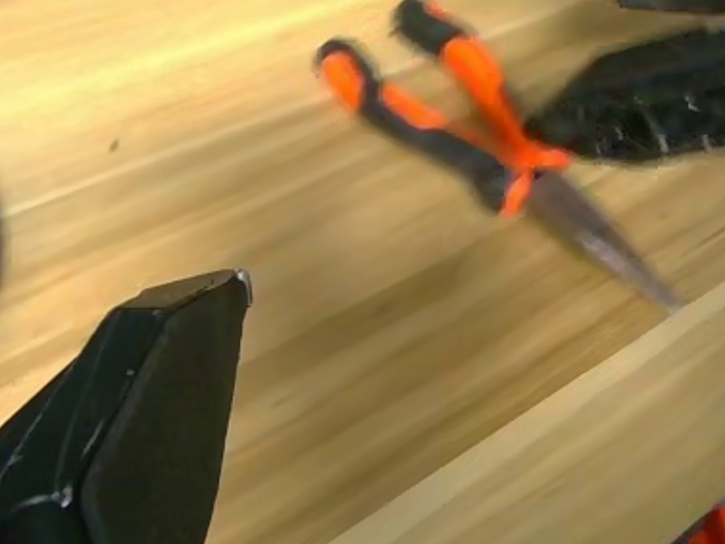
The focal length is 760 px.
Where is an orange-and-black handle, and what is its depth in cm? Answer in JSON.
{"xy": [385, 106], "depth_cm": 27.3}
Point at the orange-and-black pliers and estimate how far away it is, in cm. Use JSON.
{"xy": [512, 170], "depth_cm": 26.8}
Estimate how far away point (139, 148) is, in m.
0.254
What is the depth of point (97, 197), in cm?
24.2
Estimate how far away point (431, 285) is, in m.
0.251
